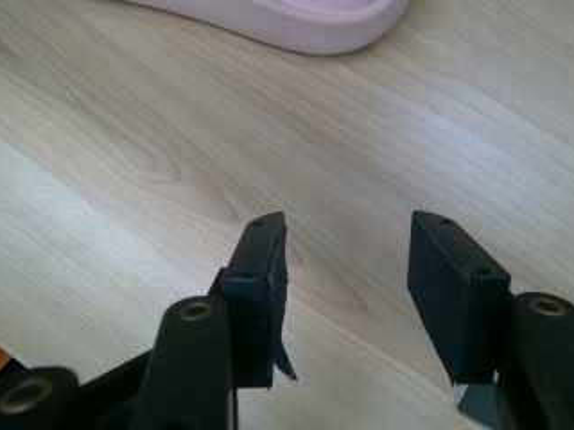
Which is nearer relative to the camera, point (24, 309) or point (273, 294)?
point (273, 294)

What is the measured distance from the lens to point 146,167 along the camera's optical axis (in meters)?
0.21

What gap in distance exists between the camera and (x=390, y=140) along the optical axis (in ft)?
0.65

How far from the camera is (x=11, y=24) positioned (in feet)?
0.73

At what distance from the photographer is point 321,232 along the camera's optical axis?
0.20 m

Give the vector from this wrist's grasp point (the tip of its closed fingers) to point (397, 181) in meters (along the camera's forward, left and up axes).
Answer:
(0.085, -0.039, 0.024)

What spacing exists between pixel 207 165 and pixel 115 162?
48 mm

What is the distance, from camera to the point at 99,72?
21.6 centimetres

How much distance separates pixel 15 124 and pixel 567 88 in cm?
29.3

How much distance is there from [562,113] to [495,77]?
3.9 centimetres

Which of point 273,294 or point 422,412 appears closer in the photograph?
point 273,294

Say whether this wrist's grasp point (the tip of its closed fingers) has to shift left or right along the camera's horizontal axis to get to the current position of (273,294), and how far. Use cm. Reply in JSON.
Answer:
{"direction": "left", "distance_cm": 2.0}

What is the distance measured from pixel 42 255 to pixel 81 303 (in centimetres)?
3.2

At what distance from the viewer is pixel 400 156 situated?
0.20 meters

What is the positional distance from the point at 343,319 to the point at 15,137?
0.643ft

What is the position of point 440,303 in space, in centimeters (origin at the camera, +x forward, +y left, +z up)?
(8.3, -3.4, -1.9)

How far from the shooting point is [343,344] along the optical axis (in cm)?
19.0

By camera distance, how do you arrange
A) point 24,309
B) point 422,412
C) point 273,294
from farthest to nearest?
point 24,309 → point 422,412 → point 273,294

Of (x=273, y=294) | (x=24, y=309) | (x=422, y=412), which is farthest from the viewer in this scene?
(x=24, y=309)

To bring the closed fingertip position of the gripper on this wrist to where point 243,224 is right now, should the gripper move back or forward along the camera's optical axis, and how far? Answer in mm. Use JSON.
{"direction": "forward", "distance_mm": 89}

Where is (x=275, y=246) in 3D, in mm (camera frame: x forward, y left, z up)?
(90, 2, -7)

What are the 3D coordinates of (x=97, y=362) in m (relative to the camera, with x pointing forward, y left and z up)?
(0.199, 0.093, -0.073)

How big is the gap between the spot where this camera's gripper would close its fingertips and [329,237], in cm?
8.5

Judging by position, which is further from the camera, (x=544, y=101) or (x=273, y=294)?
(x=544, y=101)

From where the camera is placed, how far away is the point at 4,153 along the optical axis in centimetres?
21.5

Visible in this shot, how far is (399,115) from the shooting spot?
0.20 metres

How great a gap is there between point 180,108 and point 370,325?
0.15 meters
